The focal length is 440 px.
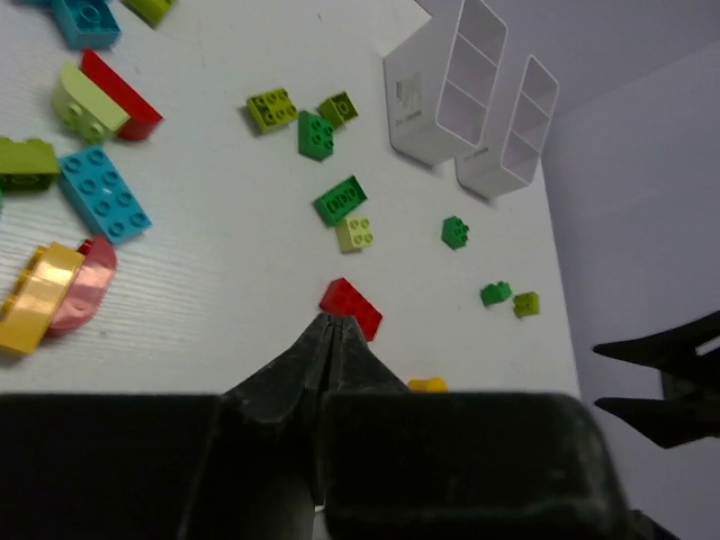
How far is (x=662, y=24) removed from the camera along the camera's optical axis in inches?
29.33

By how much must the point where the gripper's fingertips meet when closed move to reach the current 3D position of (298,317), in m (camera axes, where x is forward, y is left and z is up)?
(0.255, 0.043, -0.023)

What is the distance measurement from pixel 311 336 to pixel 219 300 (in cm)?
25.6

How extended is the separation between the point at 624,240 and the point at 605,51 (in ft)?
1.15

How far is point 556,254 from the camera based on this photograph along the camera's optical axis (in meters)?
0.85

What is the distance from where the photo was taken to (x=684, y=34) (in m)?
0.76

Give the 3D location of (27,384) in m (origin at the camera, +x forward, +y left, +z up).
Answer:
(0.259, 0.192, -0.065)

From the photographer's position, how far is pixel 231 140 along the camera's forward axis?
1.303 feet

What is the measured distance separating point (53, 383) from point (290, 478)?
0.28 meters

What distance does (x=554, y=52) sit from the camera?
2.633 ft

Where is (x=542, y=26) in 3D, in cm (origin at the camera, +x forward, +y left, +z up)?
(74.8, -32.7, 42.4)

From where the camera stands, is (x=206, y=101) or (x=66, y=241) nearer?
(x=66, y=241)

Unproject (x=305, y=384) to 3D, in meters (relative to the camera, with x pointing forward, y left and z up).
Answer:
(0.086, 0.009, -0.021)

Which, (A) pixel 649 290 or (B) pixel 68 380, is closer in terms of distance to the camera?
(B) pixel 68 380

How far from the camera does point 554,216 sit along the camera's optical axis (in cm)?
93.6

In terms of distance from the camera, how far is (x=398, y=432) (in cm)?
3.2

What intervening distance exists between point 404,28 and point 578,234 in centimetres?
53.3

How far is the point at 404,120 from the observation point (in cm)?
54.7

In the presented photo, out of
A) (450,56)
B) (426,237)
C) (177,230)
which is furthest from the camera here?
(426,237)

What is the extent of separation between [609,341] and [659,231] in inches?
8.58

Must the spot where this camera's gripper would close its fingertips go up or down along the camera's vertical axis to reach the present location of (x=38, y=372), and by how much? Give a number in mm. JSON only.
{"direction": "down", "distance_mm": 43}

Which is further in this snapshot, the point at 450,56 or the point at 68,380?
the point at 450,56

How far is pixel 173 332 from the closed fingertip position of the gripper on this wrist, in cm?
21.7

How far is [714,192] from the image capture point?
2.419 feet

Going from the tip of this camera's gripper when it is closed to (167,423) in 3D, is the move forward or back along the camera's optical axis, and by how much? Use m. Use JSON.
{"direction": "back", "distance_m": 0.117}

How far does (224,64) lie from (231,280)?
0.21 m

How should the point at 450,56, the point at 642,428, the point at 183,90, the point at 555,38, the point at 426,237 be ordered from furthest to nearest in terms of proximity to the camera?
1. the point at 555,38
2. the point at 426,237
3. the point at 450,56
4. the point at 642,428
5. the point at 183,90
